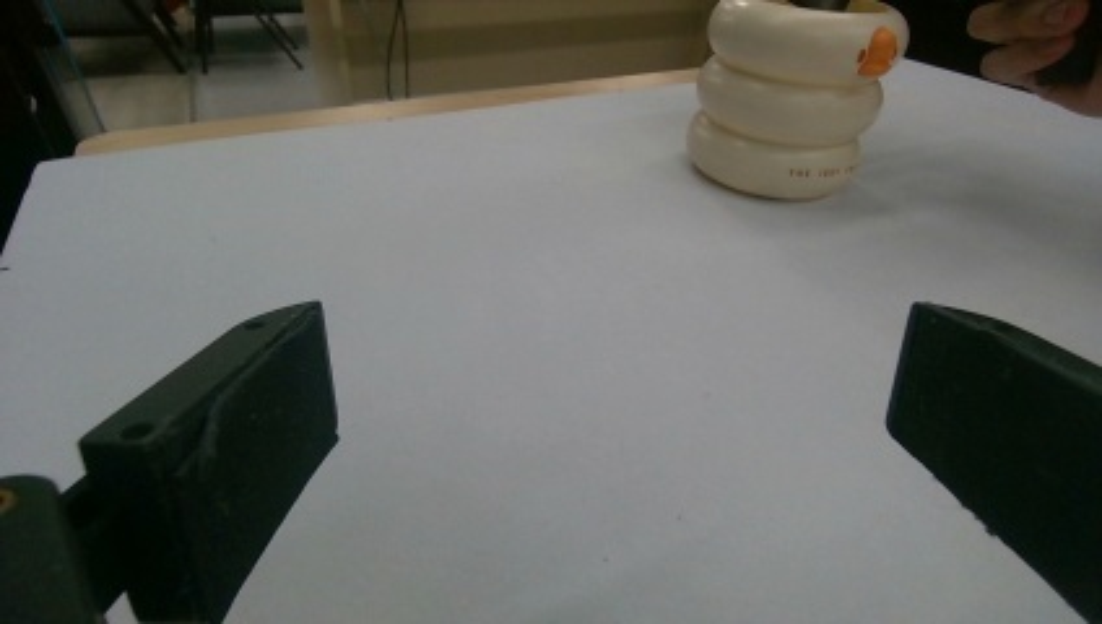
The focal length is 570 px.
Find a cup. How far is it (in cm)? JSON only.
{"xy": [786, 110], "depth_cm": 29.7}
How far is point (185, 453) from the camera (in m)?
0.058
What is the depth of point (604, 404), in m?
0.199
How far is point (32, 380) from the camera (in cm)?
19.3
